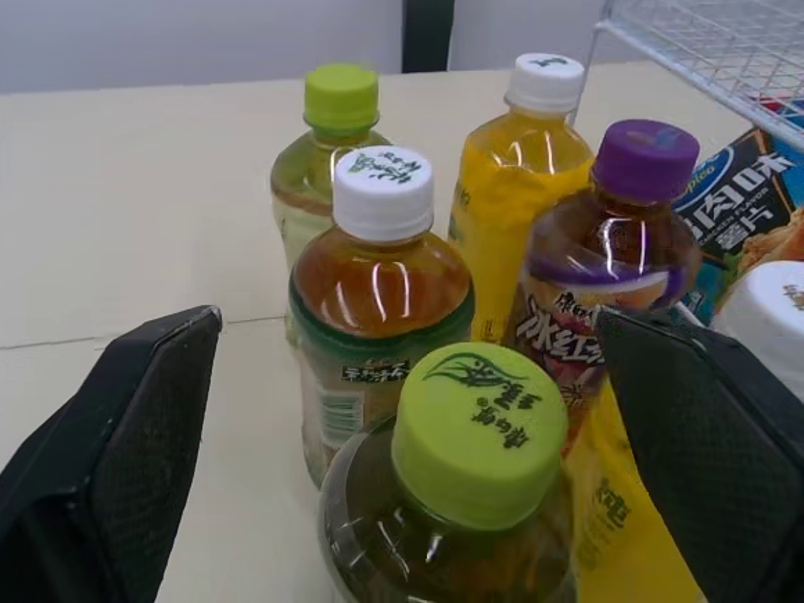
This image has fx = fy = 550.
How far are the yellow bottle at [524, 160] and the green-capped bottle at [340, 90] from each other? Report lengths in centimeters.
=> around 8.4 centimeters
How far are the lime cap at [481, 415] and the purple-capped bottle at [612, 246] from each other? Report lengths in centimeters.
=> around 11.2 centimeters
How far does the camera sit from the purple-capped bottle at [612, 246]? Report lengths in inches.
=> around 7.2 inches
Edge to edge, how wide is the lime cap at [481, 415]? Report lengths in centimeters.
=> around 2.8 centimeters
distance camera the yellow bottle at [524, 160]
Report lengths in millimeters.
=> around 232 millimeters
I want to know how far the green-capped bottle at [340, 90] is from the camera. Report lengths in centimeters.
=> around 20.4 centimeters
